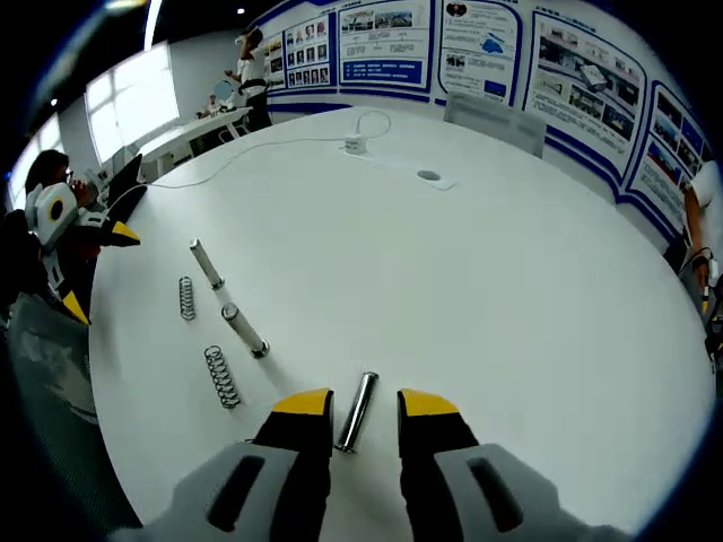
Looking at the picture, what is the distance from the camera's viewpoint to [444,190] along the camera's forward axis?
34.0 cm

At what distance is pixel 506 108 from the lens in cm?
63.1

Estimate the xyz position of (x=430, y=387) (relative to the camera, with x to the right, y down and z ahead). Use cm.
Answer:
(4.7, 7.9, 15.3)

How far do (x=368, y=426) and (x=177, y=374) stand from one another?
0.167 metres

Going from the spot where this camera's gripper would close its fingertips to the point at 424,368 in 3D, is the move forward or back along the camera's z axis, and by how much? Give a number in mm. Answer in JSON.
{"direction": "forward", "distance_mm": 37}

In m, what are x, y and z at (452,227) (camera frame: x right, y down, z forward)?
(0.107, -0.062, 0.275)

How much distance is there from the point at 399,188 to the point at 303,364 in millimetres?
281

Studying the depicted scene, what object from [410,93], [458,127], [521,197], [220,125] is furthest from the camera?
[410,93]

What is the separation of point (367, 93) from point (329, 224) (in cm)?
254.2

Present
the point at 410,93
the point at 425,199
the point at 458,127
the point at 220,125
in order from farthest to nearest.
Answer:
the point at 410,93
the point at 220,125
the point at 458,127
the point at 425,199

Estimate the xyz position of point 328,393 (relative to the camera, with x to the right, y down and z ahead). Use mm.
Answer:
(-17, 53, 99)

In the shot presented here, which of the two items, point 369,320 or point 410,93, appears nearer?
point 369,320

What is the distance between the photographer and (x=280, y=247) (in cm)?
24.7

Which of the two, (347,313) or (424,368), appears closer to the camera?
(424,368)

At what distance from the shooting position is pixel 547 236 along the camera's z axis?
277 mm

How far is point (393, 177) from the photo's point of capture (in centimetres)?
36.1

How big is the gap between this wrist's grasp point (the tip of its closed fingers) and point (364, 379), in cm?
2.8

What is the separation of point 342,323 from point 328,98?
10.316ft

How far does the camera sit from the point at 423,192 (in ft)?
1.083

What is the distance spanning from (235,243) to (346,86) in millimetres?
2790

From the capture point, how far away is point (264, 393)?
0.147m

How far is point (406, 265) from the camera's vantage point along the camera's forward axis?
9.08 inches

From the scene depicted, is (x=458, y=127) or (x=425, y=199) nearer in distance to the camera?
(x=425, y=199)

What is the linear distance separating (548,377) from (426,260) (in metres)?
0.168

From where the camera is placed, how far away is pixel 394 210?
295 millimetres

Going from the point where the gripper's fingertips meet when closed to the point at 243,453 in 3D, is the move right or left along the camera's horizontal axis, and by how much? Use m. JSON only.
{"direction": "left", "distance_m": 0.042}

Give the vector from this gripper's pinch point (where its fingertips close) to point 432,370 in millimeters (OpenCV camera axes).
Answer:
(45, 7, 36)
